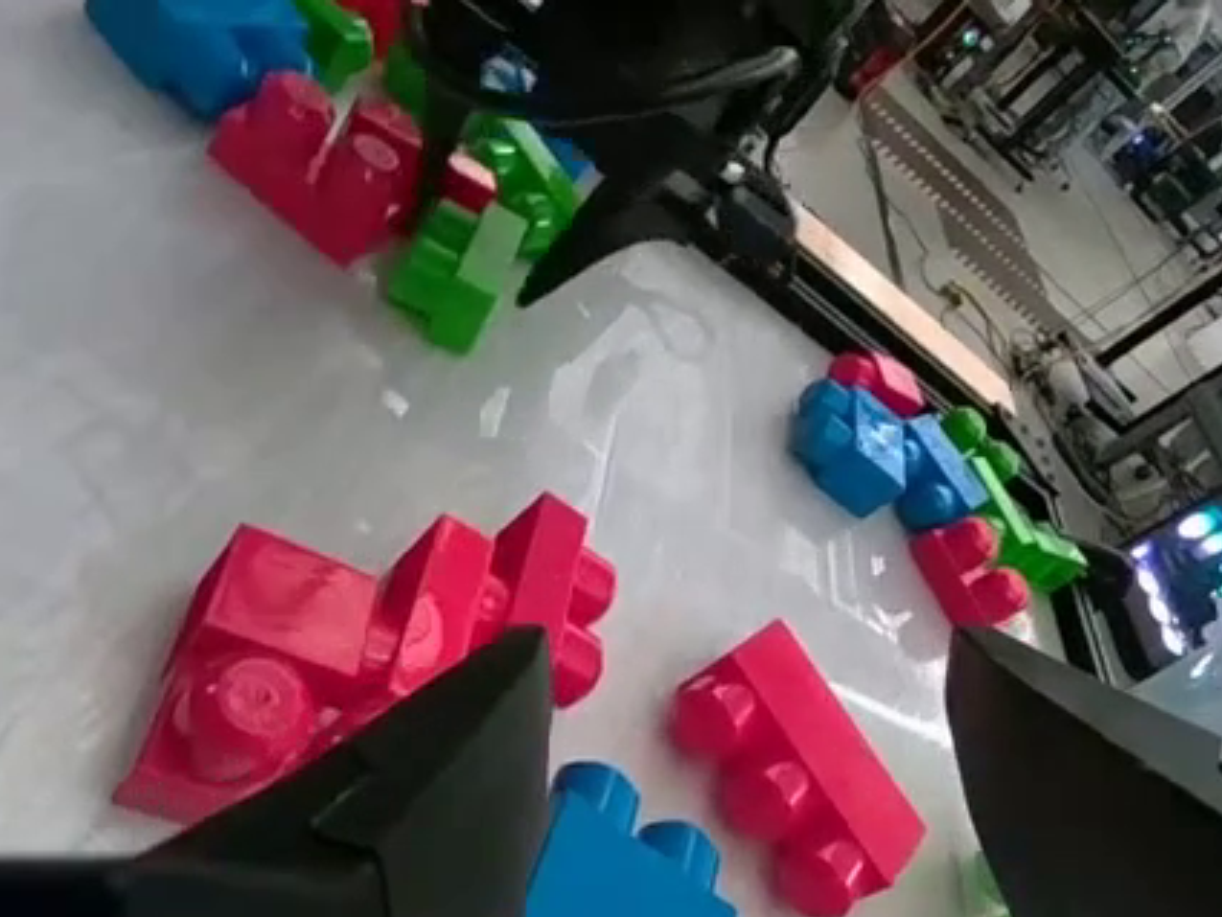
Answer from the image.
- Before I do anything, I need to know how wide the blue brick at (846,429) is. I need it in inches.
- 2.9 in
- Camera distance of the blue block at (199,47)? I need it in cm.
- 33.3 cm
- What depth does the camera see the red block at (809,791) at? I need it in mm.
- 318 mm
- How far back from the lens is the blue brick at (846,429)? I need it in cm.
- 49.3 cm
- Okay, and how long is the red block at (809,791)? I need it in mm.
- 94 mm
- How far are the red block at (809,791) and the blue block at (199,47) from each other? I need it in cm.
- 34.0 cm
